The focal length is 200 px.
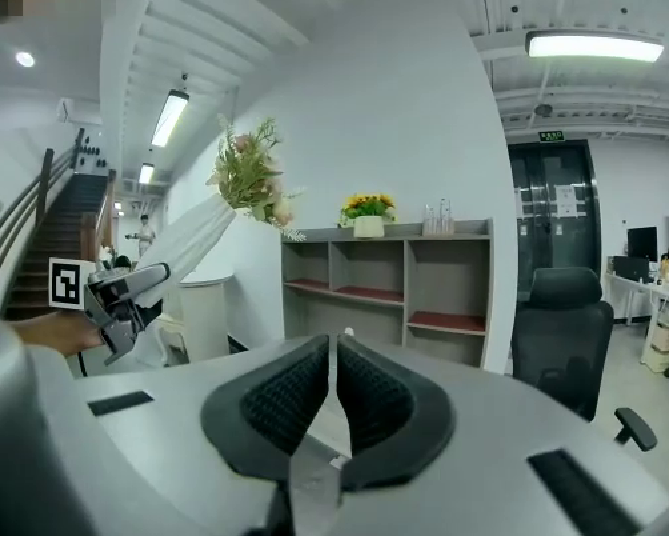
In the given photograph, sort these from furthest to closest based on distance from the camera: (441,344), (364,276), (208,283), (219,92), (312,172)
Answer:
(219,92) > (208,283) > (312,172) > (364,276) > (441,344)

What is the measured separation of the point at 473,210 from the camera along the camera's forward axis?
56.0 centimetres

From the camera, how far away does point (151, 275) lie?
0.762 feet

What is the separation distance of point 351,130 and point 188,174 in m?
2.63

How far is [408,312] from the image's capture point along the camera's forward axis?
0.65 meters

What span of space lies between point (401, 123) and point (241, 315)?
1624mm

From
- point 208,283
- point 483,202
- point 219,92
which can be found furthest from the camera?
point 219,92

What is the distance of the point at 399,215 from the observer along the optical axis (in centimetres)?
71.4

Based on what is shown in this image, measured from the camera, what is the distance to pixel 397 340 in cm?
77.2

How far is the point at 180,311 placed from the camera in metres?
1.10

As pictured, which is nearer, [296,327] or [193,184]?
[296,327]

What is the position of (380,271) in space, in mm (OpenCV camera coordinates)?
(177, 15, 766)

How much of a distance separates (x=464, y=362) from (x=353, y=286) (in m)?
0.51

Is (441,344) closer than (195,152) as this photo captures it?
Yes

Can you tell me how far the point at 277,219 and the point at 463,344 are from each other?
688 mm

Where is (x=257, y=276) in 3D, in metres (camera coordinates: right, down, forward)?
(-0.514, 0.065, 1.305)

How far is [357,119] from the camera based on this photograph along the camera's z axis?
2.478 ft

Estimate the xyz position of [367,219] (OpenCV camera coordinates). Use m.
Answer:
(0.112, -0.165, 0.662)

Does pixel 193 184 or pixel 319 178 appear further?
pixel 193 184

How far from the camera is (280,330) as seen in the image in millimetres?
1219

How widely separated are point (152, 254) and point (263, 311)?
1126 mm

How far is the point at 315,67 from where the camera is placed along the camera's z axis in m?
0.85

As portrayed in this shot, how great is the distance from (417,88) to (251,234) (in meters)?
1.27
